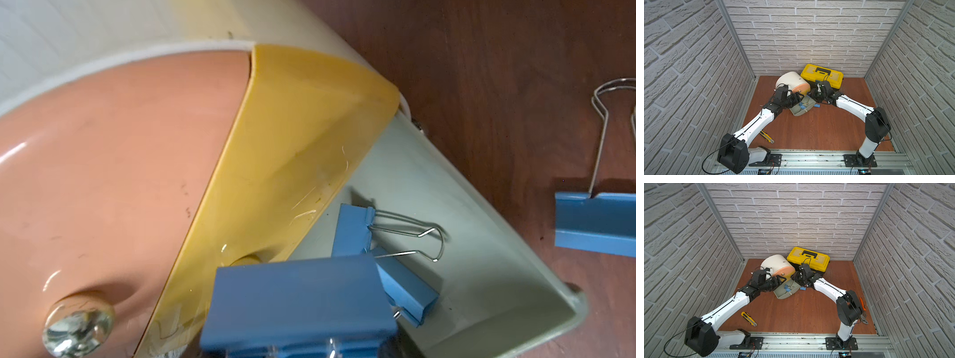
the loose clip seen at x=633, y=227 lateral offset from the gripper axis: Right: 158 millimeters.
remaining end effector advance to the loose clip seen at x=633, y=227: 56 millimeters.
